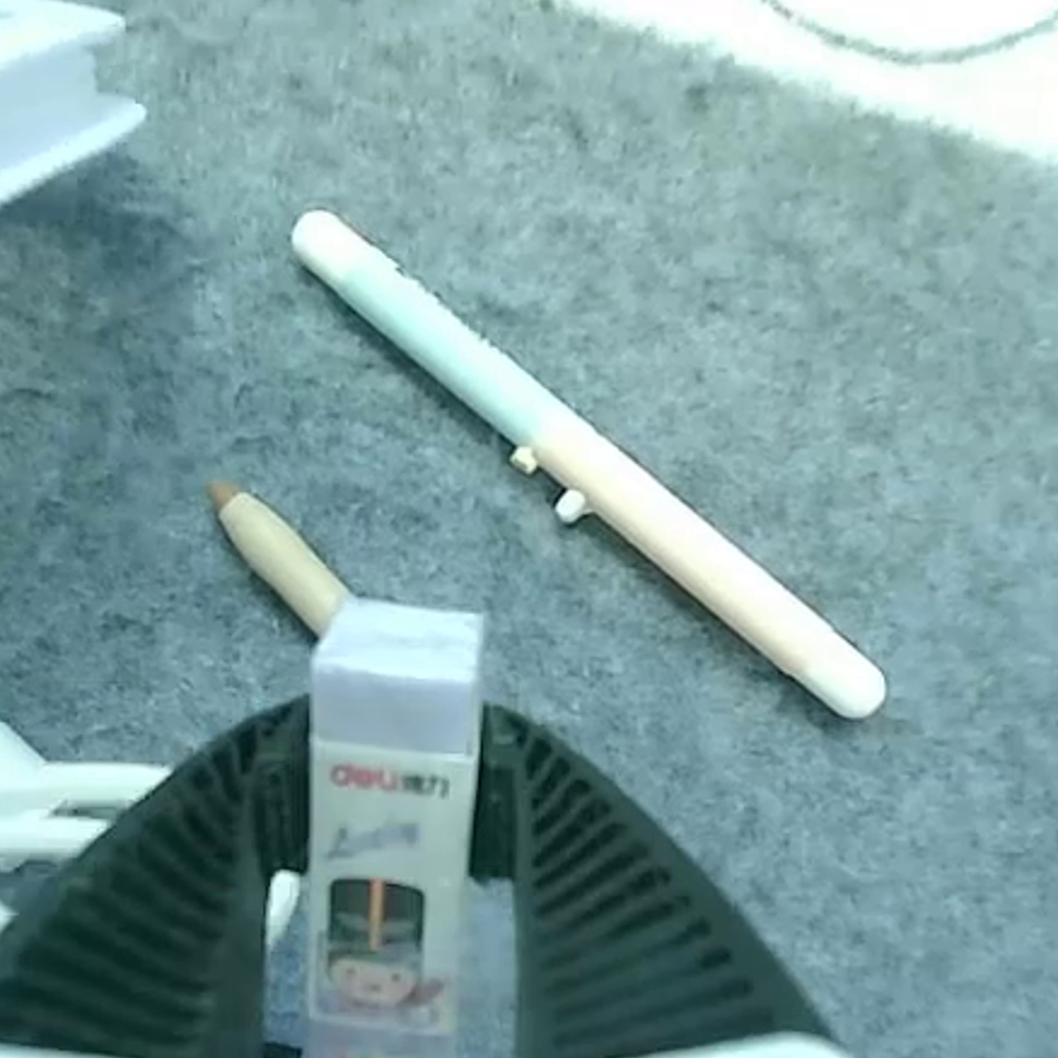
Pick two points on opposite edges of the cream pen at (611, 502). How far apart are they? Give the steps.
Physical size: about 14.2 cm
Endpoints: (293, 238), (868, 714)
Size in pixels = sqrt((868 - 293)^2 + (714 - 238)^2) = 746 px
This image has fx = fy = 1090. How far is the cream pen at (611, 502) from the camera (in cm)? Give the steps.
Depth = focal length * physical size / size in pixels = 1090 * 14.2 / 746 = 20.7 cm
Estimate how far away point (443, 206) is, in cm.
22.0
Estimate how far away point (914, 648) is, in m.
0.21
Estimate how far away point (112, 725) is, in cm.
21.6
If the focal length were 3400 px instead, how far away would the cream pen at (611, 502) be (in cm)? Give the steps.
Depth = focal length * physical size / size in pixels = 3400 * 14.2 / 746 = 64.7 cm
